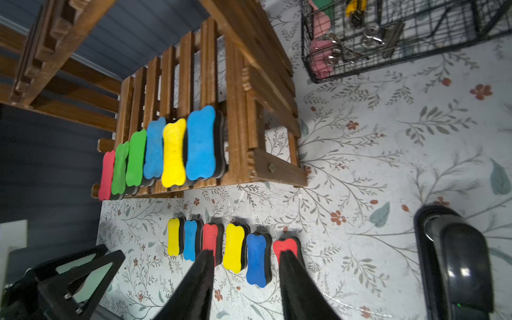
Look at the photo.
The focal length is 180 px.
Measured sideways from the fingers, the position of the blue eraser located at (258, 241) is 16 millimetres right.
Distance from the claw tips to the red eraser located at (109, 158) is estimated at 292 millimetres.
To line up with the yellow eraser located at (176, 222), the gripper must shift left.
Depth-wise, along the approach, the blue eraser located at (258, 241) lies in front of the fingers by 140 millimetres.
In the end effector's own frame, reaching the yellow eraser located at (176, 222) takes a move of 161 millimetres left, 215 millimetres down and 235 millimetres forward.
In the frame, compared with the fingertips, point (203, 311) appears lower.
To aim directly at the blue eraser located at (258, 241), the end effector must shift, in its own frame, down.
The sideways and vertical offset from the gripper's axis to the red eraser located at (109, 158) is 220 millimetres left and 41 millimetres down.
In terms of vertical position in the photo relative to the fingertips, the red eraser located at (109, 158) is further up.
